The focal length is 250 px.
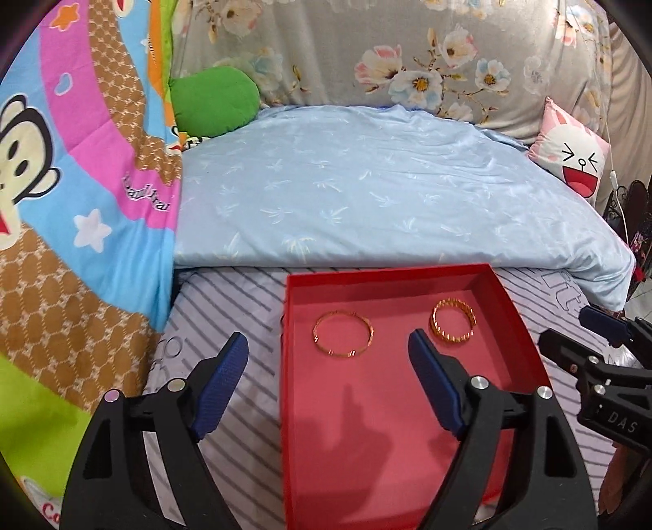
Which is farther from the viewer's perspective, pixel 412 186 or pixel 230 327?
pixel 412 186

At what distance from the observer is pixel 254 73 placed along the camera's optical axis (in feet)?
2.33

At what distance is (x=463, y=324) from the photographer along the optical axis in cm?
25.6

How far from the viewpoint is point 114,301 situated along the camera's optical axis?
0.23 m

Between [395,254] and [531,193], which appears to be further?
[531,193]

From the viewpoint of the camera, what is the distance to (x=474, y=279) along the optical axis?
276 mm

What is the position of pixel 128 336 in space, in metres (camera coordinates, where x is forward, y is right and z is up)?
(0.215, -0.227, -0.082)

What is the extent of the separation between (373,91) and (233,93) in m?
0.52

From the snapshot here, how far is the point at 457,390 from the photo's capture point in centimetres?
6.8

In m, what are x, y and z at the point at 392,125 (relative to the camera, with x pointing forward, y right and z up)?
(0.718, 0.217, 0.462)

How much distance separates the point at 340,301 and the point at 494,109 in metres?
1.09

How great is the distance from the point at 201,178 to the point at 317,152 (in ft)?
0.83

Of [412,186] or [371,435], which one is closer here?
[371,435]

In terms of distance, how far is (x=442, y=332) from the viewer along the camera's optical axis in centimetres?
24.3

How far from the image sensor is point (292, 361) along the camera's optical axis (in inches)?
8.91

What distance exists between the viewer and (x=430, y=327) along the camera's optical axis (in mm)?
256

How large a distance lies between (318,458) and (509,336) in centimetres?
23.0
